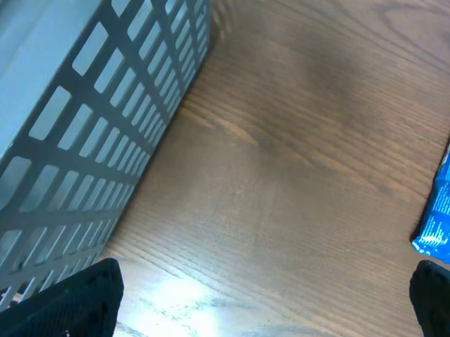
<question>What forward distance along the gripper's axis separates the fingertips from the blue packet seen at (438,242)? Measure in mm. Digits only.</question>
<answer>217</answer>
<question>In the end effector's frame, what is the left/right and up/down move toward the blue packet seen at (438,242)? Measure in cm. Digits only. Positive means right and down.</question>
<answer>(20.9, 16.7)</answer>
